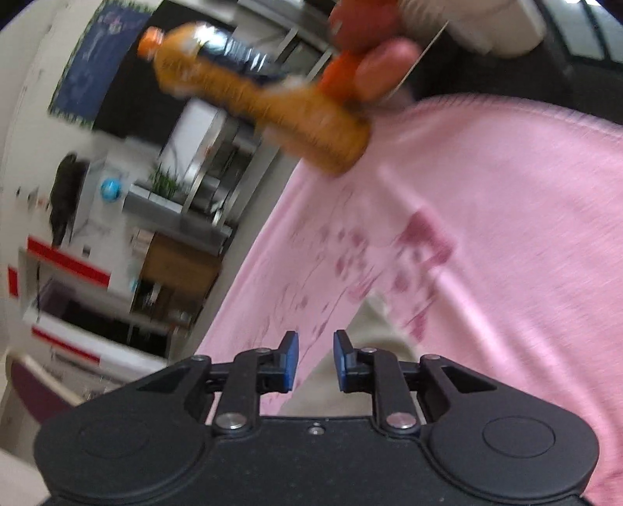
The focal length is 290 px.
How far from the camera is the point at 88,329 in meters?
2.861

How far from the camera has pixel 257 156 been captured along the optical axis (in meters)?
2.067

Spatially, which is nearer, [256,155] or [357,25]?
[357,25]

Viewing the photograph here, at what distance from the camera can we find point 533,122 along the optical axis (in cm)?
13.9

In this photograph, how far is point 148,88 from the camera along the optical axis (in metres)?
1.605

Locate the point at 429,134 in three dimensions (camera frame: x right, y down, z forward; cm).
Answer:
(10.1, -12.0, 22.6)

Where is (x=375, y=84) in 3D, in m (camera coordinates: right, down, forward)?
(0.060, -0.185, 0.247)

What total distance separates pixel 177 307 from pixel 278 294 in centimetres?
232.4

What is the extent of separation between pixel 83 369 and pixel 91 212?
2.256 metres

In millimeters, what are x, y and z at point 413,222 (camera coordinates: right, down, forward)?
(73, -35, 212)

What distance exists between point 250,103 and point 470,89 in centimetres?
21.3

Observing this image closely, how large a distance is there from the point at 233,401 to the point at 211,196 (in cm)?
234.3

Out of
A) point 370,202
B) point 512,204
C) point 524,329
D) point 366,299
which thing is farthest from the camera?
point 370,202

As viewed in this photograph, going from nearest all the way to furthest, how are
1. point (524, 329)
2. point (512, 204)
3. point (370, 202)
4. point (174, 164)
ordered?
1. point (524, 329)
2. point (512, 204)
3. point (370, 202)
4. point (174, 164)

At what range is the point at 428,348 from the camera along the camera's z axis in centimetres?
16.2

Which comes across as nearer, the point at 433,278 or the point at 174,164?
the point at 433,278

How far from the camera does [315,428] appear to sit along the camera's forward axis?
0.056m

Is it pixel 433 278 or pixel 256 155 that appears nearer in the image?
pixel 433 278

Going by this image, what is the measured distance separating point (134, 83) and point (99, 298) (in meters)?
2.348

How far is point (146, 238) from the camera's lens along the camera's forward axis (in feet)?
6.716

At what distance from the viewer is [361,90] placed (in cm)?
26.4

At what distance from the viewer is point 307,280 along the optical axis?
1.029 ft

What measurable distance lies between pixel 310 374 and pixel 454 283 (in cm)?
14.6
